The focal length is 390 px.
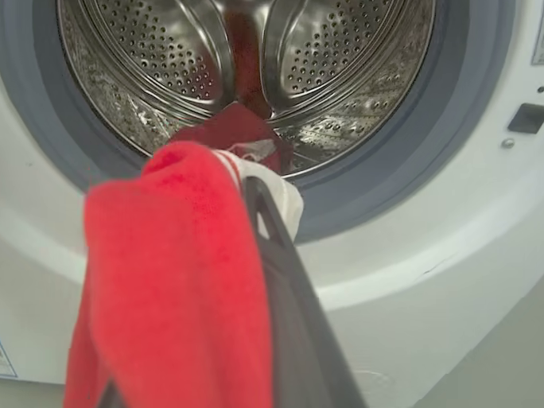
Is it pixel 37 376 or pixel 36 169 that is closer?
pixel 36 169

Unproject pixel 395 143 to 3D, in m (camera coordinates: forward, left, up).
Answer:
(0.340, -0.104, 0.052)

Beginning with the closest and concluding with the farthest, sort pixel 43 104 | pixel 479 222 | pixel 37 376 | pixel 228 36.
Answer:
1. pixel 43 104
2. pixel 479 222
3. pixel 37 376
4. pixel 228 36

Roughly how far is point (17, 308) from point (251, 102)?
1.566ft

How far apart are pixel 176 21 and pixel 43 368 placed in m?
0.533

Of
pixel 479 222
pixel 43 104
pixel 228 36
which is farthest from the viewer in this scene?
pixel 228 36

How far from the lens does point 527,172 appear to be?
0.325 meters

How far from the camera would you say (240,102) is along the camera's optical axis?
69.6 cm

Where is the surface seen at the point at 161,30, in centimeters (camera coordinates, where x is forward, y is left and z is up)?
(61.7, 18.5, 28.8)

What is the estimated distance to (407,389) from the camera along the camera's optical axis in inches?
21.60

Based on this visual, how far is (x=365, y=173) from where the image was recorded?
1.174ft

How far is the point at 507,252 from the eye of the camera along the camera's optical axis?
363mm

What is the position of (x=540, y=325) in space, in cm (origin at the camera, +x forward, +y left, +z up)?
(78.9, -50.2, -22.7)

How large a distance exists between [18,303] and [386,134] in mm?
399

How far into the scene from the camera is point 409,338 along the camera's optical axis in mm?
457

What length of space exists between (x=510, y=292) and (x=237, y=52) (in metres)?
0.497

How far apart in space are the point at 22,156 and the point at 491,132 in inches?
14.31

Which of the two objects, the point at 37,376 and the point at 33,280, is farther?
the point at 37,376

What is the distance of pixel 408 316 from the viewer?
426mm

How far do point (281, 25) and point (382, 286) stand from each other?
1.423ft

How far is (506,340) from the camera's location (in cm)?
75.1

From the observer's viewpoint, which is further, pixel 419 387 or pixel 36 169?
pixel 419 387

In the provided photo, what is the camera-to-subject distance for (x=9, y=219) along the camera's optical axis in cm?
32.9
